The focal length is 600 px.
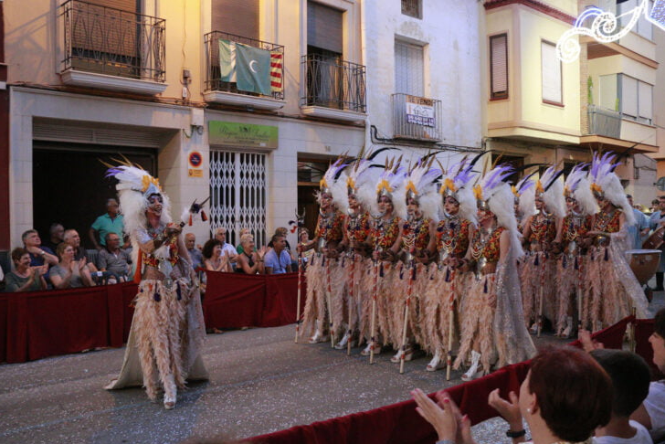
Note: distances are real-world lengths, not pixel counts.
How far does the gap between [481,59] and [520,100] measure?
171 centimetres

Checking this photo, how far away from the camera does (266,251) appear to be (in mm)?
11014

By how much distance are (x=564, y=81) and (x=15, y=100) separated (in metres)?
16.2

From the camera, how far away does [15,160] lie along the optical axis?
9721 mm

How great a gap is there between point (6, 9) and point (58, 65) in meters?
1.10

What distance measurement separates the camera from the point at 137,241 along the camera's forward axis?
5.70 meters

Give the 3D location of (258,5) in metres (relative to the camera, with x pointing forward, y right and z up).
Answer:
(13.08, -1.61, 4.75)

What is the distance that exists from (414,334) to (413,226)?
4.23 feet

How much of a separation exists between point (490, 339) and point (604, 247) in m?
2.77

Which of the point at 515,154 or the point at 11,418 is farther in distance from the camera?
the point at 515,154

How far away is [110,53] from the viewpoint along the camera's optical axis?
432 inches

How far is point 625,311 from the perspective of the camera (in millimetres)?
7789

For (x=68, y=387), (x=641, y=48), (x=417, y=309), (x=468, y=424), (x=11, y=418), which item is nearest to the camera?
(x=468, y=424)

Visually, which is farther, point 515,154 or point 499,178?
point 515,154

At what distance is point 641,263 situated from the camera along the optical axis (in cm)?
788

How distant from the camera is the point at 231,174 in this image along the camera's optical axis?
503 inches

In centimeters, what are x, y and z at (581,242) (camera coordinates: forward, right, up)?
(827, 342, -28)

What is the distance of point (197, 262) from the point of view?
9.54 m

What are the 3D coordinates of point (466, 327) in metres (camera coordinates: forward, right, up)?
(6.44, 1.43, -1.13)

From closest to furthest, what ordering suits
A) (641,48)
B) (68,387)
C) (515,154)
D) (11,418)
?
(11,418) → (68,387) → (515,154) → (641,48)

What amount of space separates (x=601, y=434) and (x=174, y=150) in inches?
411

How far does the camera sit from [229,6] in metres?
12.6

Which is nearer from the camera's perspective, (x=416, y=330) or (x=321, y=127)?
(x=416, y=330)
